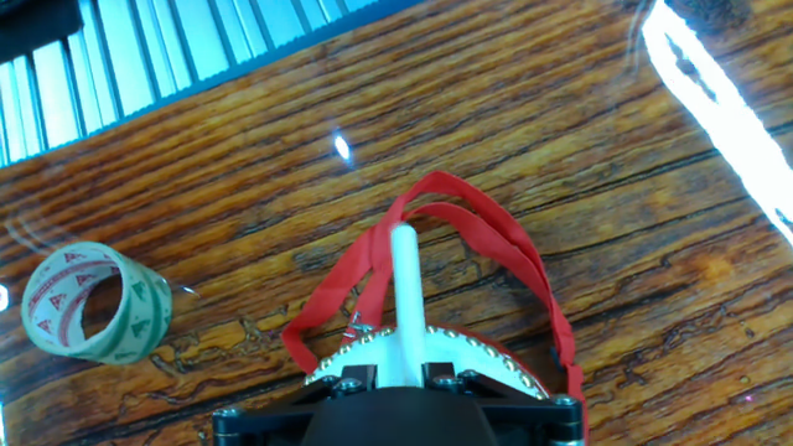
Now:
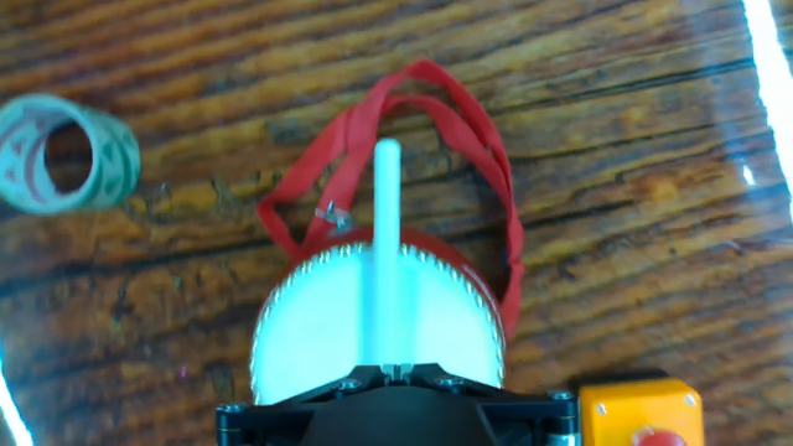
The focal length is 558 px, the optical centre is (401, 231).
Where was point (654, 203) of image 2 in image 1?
[711, 283]
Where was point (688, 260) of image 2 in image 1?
[771, 341]
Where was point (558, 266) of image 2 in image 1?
[622, 367]
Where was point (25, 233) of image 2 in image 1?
[52, 395]
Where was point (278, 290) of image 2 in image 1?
hidden
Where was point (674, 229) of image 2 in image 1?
[743, 308]
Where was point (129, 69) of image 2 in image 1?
[168, 225]
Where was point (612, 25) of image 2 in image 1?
[615, 123]
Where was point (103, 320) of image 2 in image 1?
out of view
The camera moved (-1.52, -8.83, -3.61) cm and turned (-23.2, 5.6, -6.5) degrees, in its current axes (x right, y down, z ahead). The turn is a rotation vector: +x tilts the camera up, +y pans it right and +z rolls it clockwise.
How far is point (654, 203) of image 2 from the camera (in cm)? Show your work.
Match in image 1: (711, 283)
Lens distortion: small
Without the rotation = (711, 283) rotated by (23.2, -5.6, 6.5) degrees = (657, 87)
Parallax in y = 87 − 203 = -116 px
Pixels from centre = 87 − 231 = -144 px
Depth = (focal length × move down − pixels from centre × move ahead) / parallax = (558 × (-8.83) − (-144) × (-3.61)) / (-116) = (-4927.14 − 519.84) / (-116) = -5446.98 / (-116) = 47.0 cm
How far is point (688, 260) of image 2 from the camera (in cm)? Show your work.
Match in image 1: (771, 341)
Lens distortion: small
Without the rotation = (771, 341) rotated by (23.2, -5.6, 6.5) degrees = (692, 149)
Parallax in y = 149 − 260 = -111 px
Pixels from centre = 149 − 231 = -82 px
Depth = (focal length × move down − pixels from centre × move ahead) / parallax = (558 × (-8.83) − (-82) × (-3.61)) / (-111) = (-4927.14 − 296.02) / (-111) = -5223.16 / (-111) = 47.1 cm
